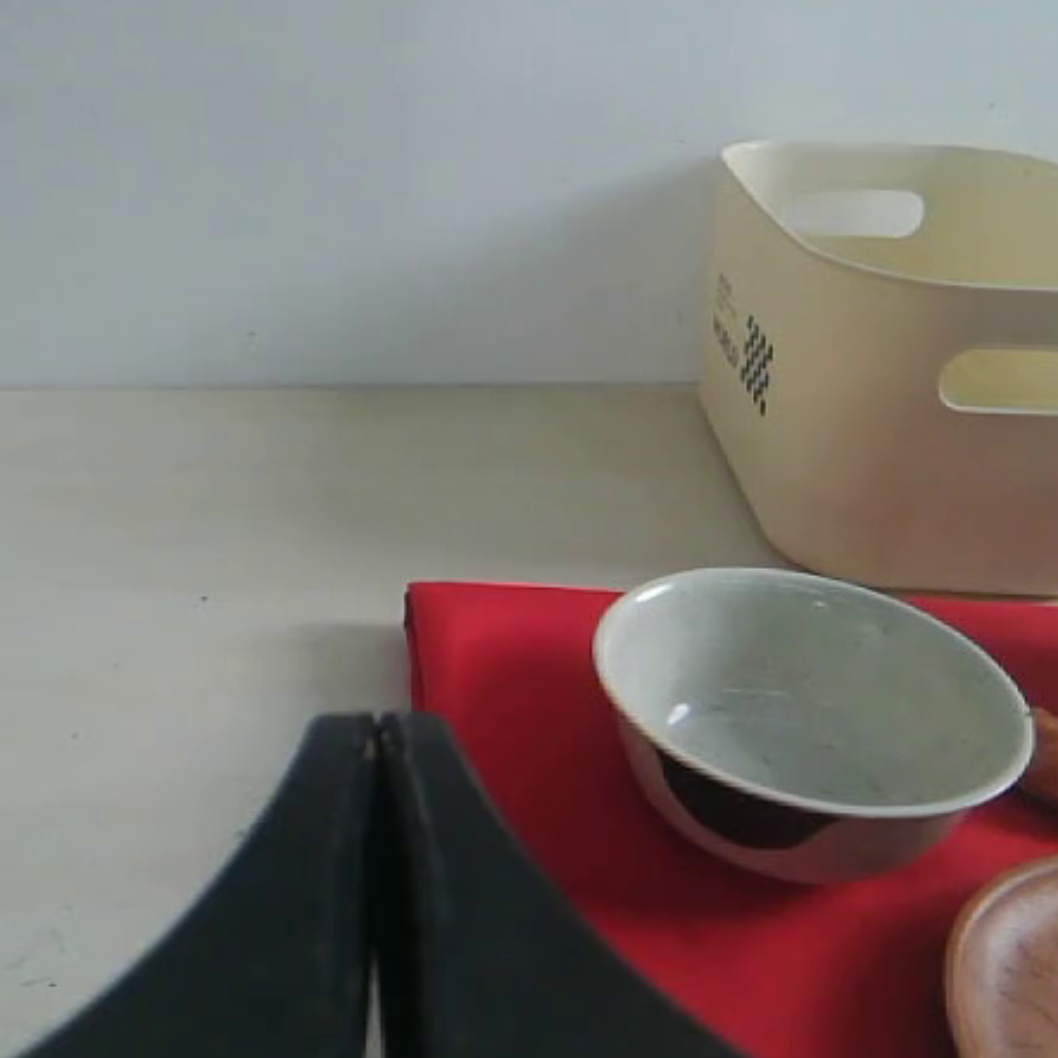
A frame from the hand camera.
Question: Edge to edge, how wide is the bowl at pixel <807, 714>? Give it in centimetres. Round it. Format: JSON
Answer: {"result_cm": 11}

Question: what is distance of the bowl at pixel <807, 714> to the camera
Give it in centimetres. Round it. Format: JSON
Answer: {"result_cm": 39}

